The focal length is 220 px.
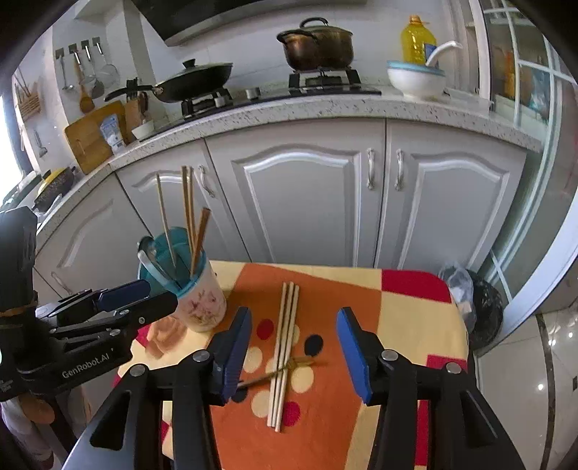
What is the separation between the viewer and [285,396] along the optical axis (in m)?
0.256

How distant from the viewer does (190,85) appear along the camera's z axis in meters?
0.513

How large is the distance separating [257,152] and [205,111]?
0.308 meters

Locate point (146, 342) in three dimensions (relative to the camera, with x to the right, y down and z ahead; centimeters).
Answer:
(-27.7, 16.4, 33.9)

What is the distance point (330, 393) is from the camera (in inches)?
9.85

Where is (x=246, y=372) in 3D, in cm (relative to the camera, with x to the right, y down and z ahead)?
(-6.5, 16.9, 28.7)

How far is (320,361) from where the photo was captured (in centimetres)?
28.4

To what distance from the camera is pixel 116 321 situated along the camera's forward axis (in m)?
0.102

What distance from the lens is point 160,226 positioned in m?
0.777

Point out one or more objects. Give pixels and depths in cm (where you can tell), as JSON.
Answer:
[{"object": "black bin", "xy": [484, 311]}, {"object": "darker chopstick", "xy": [260, 378], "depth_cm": 27.7}]

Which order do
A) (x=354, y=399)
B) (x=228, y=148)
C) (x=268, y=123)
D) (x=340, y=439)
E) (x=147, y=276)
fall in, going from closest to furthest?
(x=340, y=439)
(x=354, y=399)
(x=147, y=276)
(x=268, y=123)
(x=228, y=148)

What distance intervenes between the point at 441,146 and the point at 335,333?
0.463m

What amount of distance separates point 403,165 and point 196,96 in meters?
0.708

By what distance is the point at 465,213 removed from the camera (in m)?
0.484

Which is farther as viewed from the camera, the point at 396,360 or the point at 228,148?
the point at 228,148

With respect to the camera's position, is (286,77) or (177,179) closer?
(177,179)

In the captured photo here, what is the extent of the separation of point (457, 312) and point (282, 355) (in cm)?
28.8

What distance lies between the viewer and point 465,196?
44.5 centimetres
